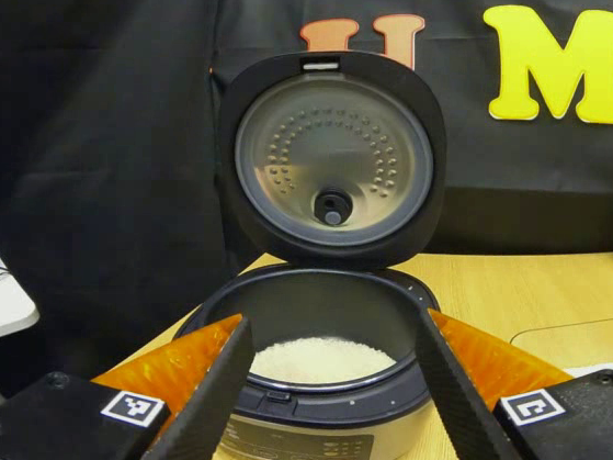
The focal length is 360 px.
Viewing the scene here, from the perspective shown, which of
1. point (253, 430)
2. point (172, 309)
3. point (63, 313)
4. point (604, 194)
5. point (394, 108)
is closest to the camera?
point (253, 430)

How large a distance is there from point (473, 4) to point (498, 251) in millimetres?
650

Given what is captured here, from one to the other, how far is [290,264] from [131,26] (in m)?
0.834

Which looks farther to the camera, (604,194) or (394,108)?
(604,194)

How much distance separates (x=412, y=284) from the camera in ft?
1.099

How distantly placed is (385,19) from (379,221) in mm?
646

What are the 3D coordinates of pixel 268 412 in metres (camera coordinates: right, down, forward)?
(-0.025, 0.124, 0.182)

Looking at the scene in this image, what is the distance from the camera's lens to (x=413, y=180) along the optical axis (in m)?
0.308

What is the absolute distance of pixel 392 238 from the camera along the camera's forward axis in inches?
13.42

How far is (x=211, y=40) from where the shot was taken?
849mm

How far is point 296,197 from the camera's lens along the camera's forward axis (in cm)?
35.6

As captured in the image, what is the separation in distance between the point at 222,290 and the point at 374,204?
17.3 cm

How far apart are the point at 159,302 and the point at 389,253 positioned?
2.693 ft

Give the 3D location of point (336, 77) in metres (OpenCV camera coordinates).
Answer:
(0.023, -0.140, 0.257)

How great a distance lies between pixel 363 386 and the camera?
197 millimetres

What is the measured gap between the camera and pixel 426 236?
0.334 m

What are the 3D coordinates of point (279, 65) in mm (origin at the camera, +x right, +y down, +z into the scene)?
(-26, -154, 260)

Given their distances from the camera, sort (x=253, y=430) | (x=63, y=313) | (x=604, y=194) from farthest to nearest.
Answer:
(x=63, y=313) > (x=604, y=194) > (x=253, y=430)

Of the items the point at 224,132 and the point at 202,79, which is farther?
the point at 202,79

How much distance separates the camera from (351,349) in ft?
1.229

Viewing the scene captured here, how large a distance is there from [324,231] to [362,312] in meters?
0.109

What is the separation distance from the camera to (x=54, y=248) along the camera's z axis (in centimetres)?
73.3

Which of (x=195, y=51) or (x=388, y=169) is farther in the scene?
(x=195, y=51)
